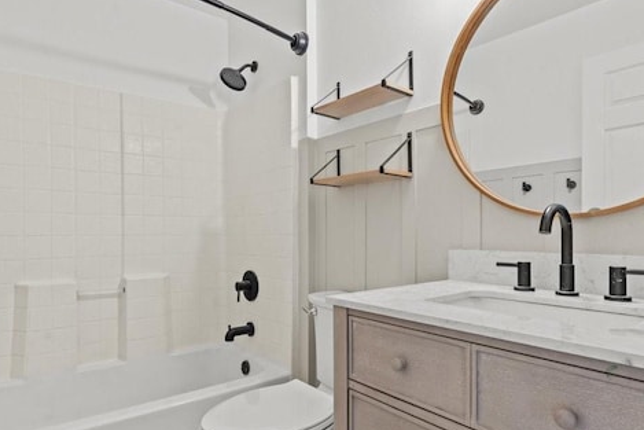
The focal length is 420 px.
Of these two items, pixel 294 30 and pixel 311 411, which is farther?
pixel 294 30

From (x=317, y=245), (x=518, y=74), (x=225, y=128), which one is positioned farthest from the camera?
(x=225, y=128)

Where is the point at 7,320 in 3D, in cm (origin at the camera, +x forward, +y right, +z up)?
(192, -150, -50)

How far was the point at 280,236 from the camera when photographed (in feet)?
7.03

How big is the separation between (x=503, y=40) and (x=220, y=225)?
1853 mm

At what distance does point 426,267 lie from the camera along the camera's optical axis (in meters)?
1.59

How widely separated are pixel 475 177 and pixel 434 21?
628mm

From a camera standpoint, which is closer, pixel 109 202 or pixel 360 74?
pixel 360 74

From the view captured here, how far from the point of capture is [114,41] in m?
2.36

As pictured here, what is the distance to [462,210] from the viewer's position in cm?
148

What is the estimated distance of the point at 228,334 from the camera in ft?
6.68

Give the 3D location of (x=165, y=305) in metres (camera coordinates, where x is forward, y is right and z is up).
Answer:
(2.34, -0.90, -0.52)

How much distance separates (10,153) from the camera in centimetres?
198

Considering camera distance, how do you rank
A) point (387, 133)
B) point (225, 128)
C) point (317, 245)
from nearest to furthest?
point (387, 133) → point (317, 245) → point (225, 128)

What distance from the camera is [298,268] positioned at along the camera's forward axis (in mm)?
2091

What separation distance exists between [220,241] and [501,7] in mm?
1921

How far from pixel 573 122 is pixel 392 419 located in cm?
93

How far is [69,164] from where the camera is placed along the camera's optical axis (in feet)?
7.02

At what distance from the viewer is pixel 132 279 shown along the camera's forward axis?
7.38 feet

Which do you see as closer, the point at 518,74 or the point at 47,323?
the point at 518,74

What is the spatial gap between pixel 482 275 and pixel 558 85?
1.96 feet

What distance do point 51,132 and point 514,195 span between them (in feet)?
7.02

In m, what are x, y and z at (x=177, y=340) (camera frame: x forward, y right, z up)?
(2.42, -0.85, -0.74)
